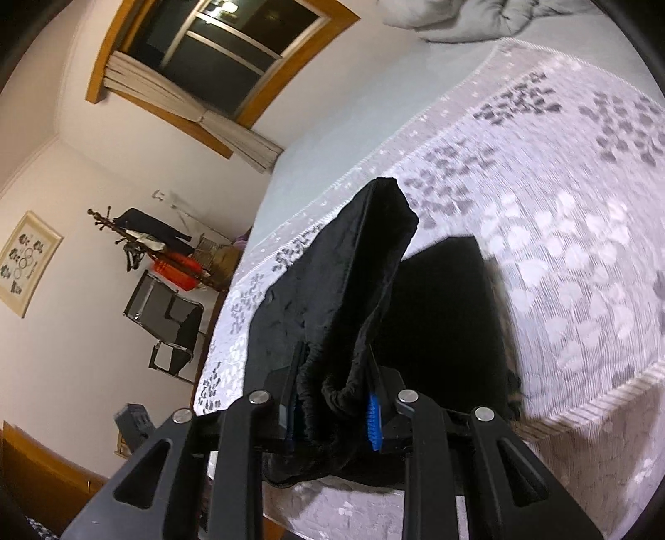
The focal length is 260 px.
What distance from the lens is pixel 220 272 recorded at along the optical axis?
94.71 inches

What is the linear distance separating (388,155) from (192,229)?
2607mm

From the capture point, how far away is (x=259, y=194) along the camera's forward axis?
243.5 cm

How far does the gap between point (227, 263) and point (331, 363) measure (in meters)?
2.624

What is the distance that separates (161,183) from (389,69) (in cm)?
258.3

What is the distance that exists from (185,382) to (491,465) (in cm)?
228.0

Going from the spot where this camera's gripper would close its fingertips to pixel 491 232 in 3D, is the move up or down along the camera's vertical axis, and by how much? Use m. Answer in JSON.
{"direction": "up", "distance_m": 0.090}

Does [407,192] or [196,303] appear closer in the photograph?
[407,192]

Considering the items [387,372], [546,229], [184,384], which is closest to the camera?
[387,372]

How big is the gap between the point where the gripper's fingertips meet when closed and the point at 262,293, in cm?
54.8

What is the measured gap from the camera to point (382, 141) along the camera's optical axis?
0.583 m

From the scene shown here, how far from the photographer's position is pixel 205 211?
2.612 m

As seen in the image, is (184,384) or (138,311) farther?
(184,384)

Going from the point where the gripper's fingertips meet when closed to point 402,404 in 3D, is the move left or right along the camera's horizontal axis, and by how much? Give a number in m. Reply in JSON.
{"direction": "right", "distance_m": 0.021}

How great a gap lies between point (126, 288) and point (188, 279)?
0.658 meters

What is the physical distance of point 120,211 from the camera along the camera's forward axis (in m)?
1.985

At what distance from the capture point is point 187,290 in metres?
2.155

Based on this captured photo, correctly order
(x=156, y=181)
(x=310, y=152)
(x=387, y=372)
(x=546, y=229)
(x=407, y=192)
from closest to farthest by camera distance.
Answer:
(x=387, y=372) < (x=546, y=229) < (x=407, y=192) < (x=310, y=152) < (x=156, y=181)

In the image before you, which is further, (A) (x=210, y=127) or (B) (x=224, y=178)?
(B) (x=224, y=178)

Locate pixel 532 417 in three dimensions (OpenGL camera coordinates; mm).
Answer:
(157, -105, -132)

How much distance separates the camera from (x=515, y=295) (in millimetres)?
186

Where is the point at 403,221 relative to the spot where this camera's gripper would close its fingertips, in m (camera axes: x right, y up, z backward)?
(0.037, 0.069, -0.001)

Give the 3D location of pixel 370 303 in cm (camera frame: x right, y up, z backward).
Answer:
(1.7, -0.9, -11.4)

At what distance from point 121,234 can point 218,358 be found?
1.922 meters

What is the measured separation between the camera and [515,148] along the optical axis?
238mm

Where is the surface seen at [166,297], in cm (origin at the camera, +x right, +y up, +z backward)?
(-128.1, -11.3, -167.1)

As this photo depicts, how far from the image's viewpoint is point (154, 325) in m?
1.467
